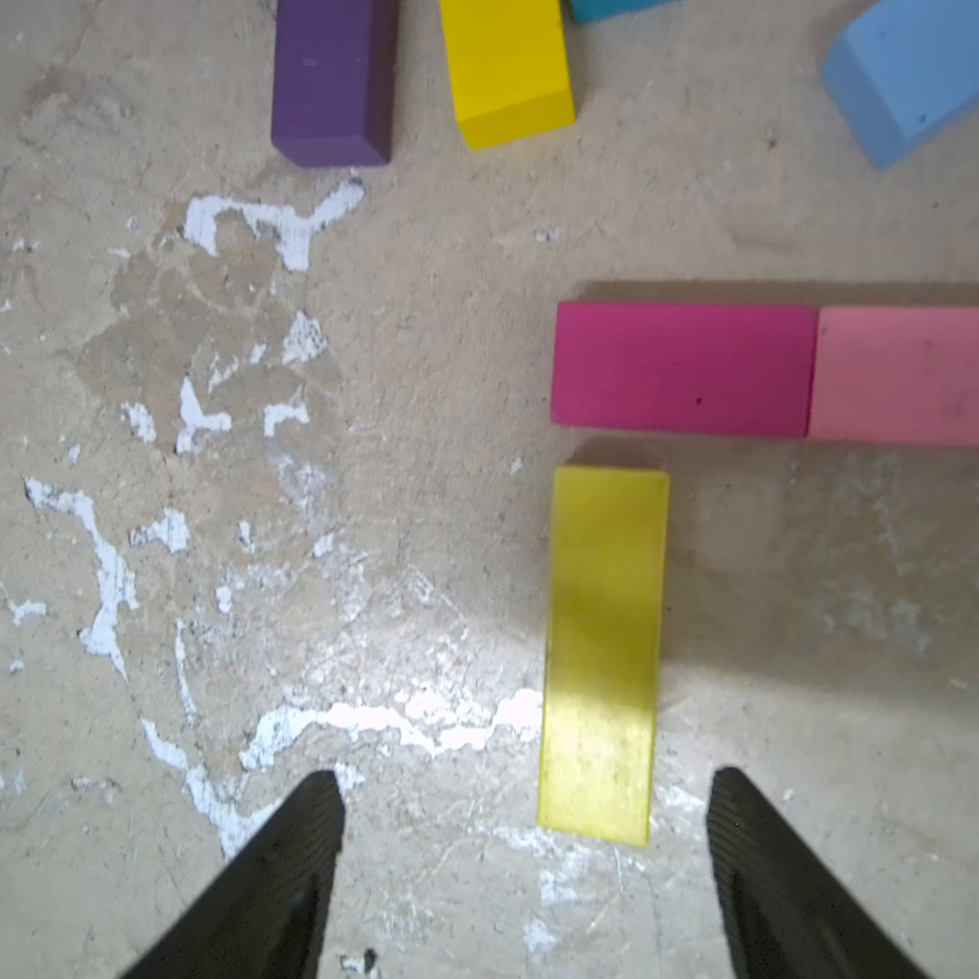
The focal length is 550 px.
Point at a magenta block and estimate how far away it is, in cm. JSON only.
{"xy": [684, 368], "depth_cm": 13.2}
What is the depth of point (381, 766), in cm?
17.0
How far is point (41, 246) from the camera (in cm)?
18.5
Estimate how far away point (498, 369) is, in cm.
15.7
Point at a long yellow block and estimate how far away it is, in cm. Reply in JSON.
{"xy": [604, 654], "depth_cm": 14.0}
